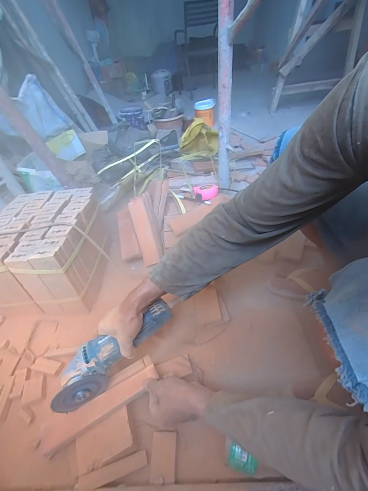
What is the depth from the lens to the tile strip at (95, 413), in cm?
46.7
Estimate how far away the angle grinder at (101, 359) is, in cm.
47.9
